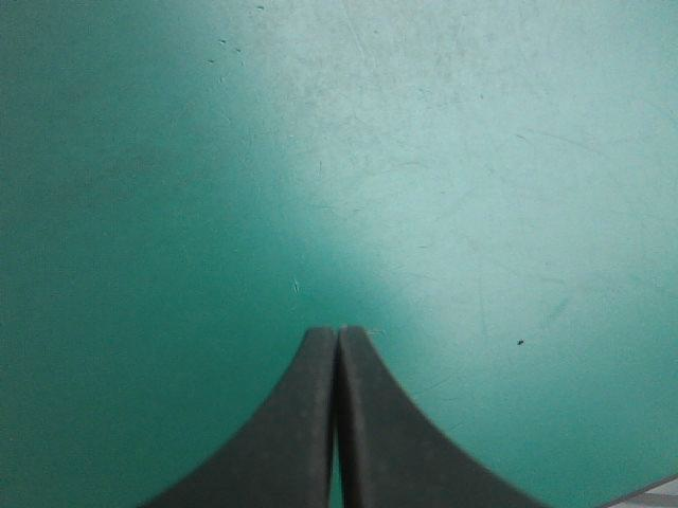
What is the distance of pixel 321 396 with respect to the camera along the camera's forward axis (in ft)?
0.284

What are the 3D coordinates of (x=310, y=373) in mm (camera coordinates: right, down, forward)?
(-4, 26, 93)

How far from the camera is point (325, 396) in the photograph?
8.8 centimetres

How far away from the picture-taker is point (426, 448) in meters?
0.071

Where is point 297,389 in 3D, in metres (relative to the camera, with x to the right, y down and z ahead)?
(-0.006, 0.027, 0.088)

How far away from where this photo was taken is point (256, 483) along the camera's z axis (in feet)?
0.204

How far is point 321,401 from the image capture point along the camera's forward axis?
0.085 m

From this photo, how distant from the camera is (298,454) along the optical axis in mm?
69

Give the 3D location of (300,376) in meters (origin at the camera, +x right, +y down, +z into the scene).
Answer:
(-0.006, 0.026, 0.092)

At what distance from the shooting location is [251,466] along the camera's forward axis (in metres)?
0.066

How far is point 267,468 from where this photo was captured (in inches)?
2.59

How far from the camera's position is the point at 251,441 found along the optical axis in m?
0.073
